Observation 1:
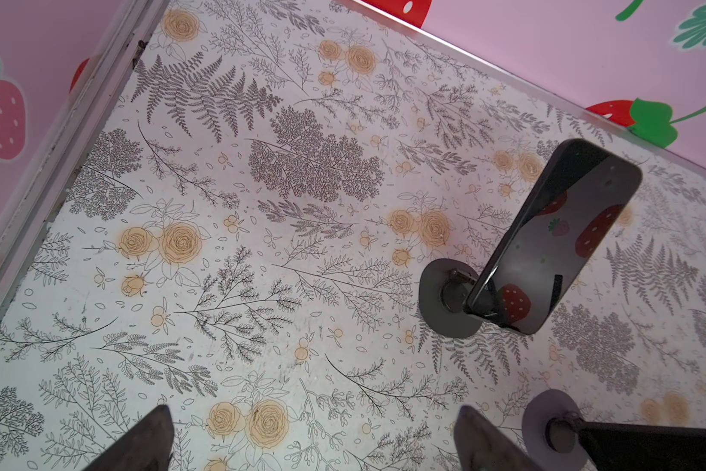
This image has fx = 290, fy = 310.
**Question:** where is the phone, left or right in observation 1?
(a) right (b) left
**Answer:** a

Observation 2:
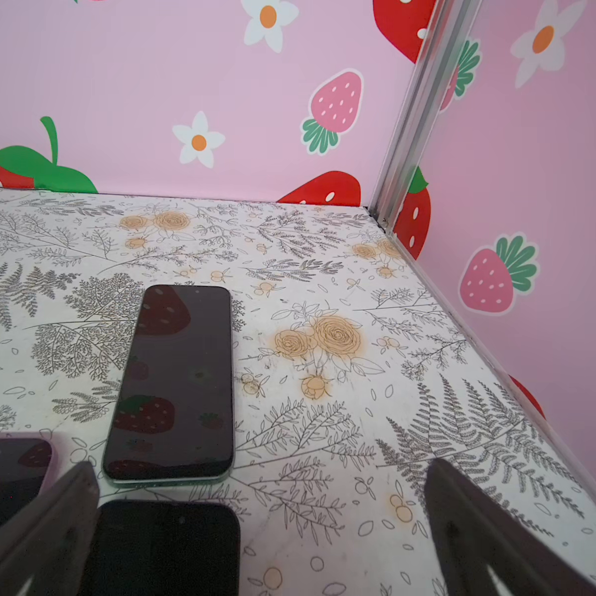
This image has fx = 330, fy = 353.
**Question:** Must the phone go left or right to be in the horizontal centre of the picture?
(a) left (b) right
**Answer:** b

